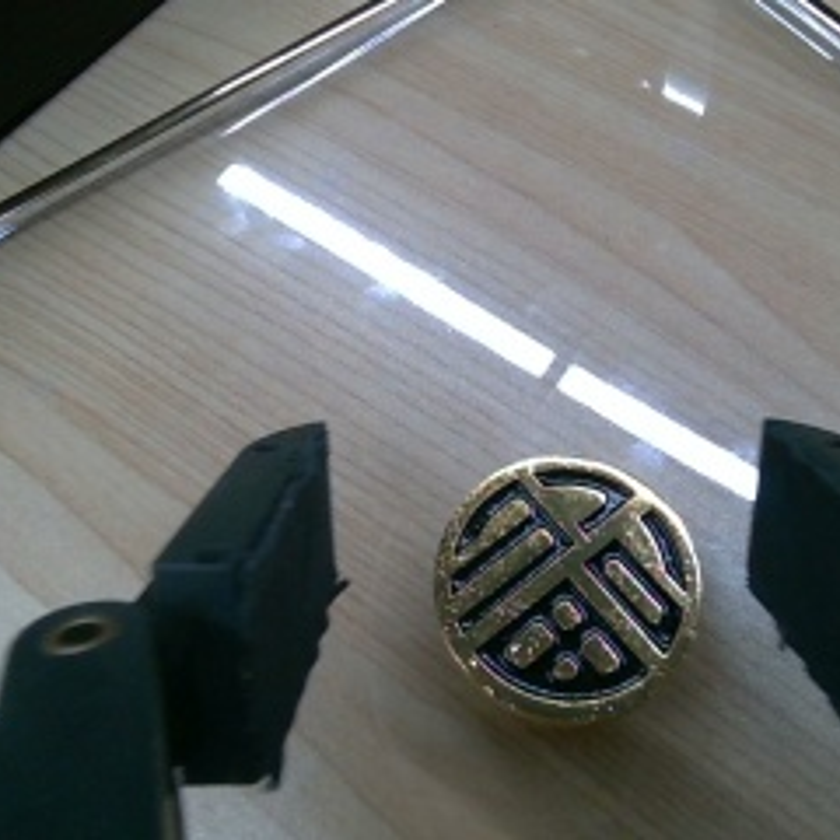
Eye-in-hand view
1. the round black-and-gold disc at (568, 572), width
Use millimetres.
38mm
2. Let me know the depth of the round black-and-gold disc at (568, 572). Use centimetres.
11.4cm
